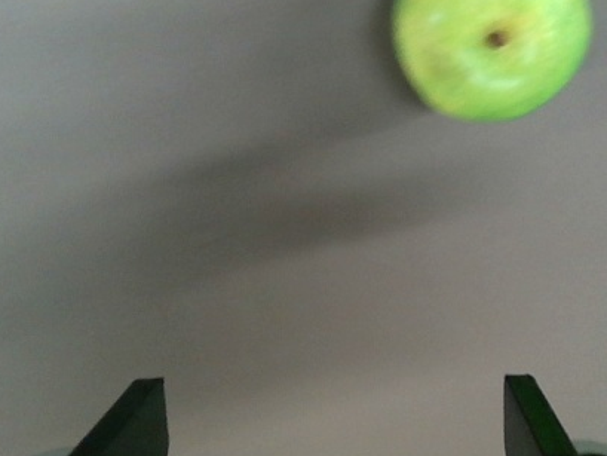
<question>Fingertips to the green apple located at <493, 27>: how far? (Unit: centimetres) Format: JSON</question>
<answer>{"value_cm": 14.8}</answer>
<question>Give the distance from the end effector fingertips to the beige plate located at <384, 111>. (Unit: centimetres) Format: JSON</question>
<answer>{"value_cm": null}</answer>
